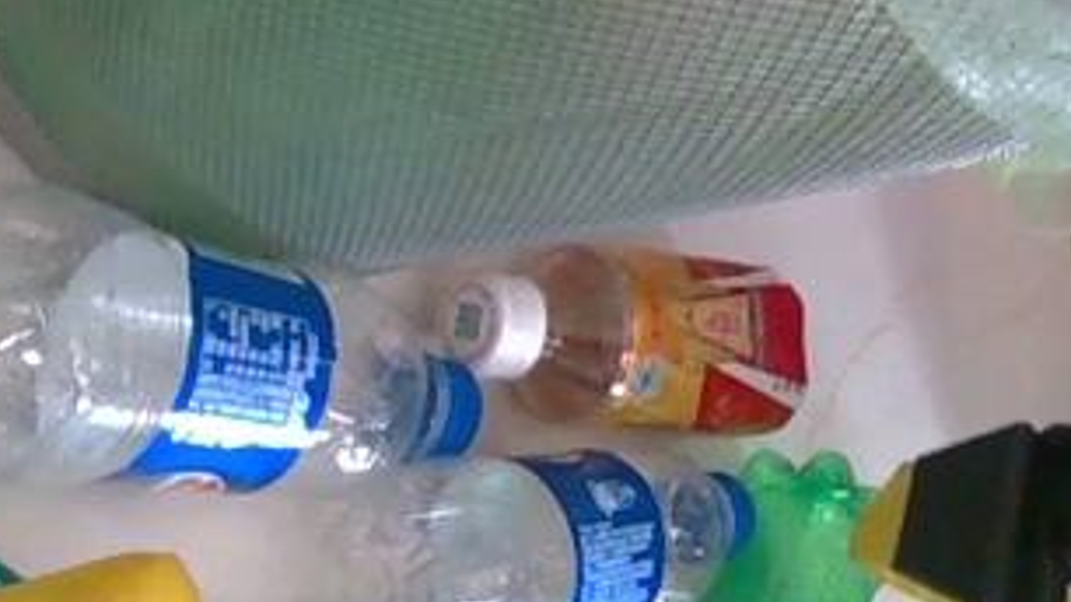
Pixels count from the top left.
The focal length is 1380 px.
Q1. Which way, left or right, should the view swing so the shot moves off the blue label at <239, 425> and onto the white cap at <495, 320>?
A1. Right.

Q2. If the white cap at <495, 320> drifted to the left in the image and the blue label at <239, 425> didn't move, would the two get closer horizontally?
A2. Yes.

